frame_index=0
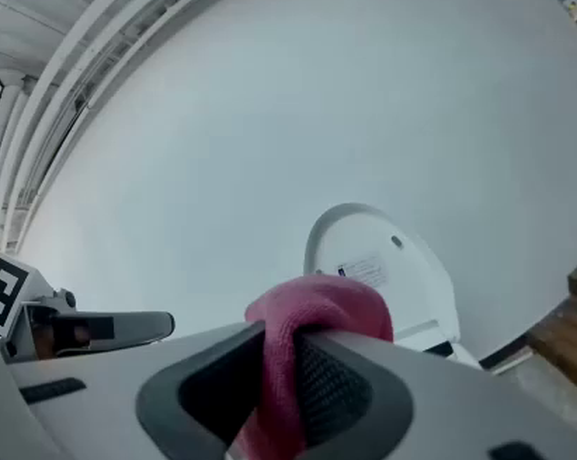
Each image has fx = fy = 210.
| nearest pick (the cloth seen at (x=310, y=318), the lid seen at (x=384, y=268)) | The cloth |
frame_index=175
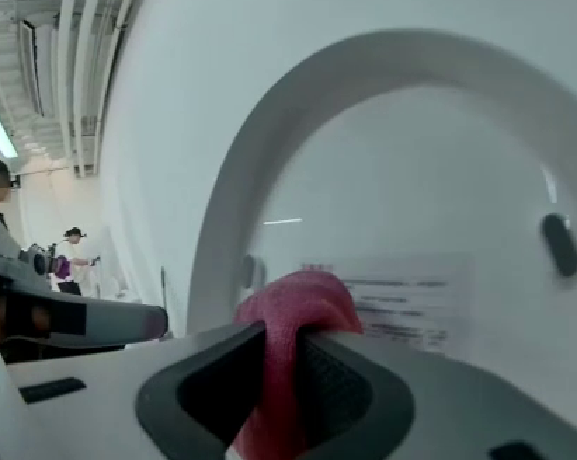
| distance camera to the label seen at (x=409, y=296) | 14 cm |
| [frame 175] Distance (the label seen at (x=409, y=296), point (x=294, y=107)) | 19 cm |
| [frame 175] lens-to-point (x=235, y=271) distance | 24 cm |
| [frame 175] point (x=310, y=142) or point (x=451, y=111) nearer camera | Point (x=451, y=111) |
